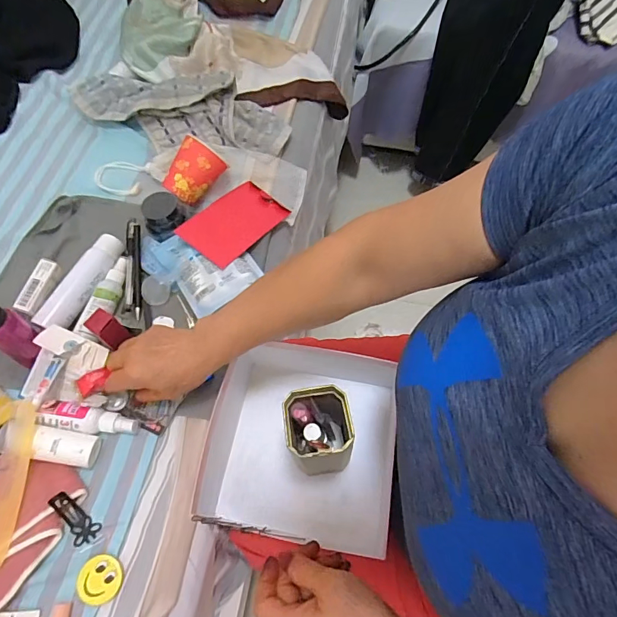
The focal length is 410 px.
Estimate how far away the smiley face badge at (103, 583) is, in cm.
41.7
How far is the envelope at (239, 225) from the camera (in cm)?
59.2
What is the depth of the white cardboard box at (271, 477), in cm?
50.1
